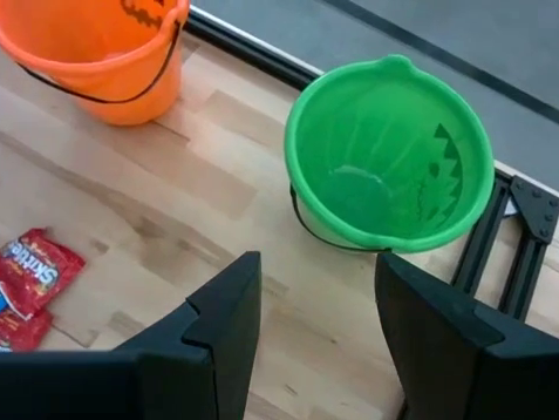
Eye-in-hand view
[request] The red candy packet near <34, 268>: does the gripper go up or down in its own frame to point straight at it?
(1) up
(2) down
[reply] (2)
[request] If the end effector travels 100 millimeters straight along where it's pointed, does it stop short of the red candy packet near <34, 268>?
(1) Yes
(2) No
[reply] (1)
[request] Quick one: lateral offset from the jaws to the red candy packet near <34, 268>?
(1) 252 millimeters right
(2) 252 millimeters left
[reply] (2)
